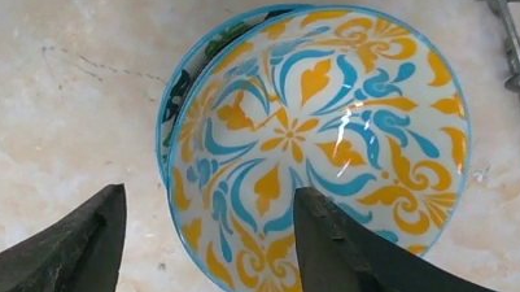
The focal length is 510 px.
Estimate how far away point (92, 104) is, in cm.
27.2
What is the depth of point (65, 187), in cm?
28.0
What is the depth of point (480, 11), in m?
0.290
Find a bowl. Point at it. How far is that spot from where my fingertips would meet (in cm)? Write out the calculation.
Where the fingertips would meet: at (210, 190), depth ≈ 14.9 cm
Bowl: at (333, 100), depth ≈ 22.9 cm
Ahead = object depth - fingertip depth = 22.9 - 14.9 = 8.0 cm
Right of the fingertips ≈ 5.4 cm
Down from the fingertips ≈ -2.9 cm
Straight-line distance = √(ahead² + right² + down²) = √(8.0² + 5.4² + (-2.9)²) = 10.1 cm
